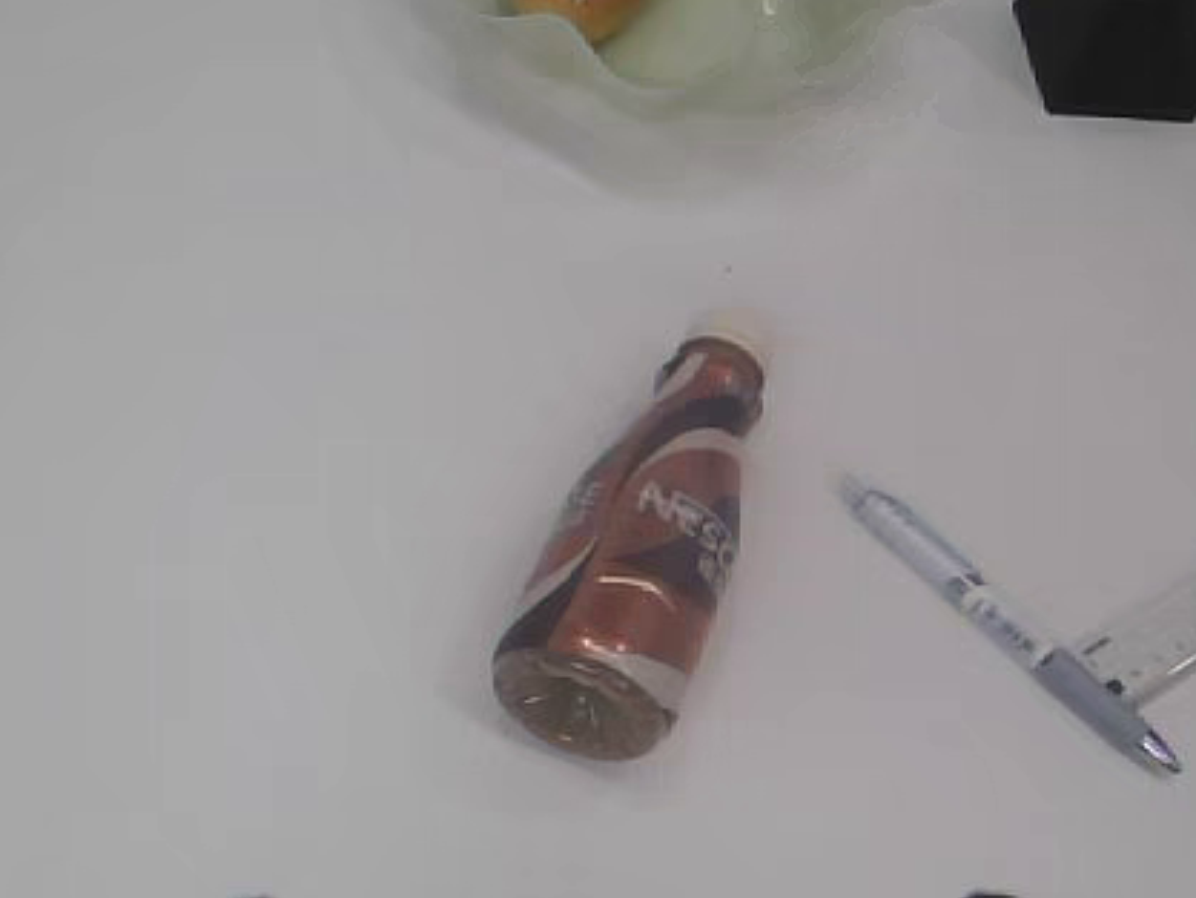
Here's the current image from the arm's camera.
Can I get the width of the bottle at (598,658)?
0.055 m
Which is nearer to the camera, would you say: the bottle at (598,658) or the blue-and-white pen at (884,514)?
the bottle
Checking: how far is the bottle at (598,658) from the blue-and-white pen at (884,514)?
0.150 m
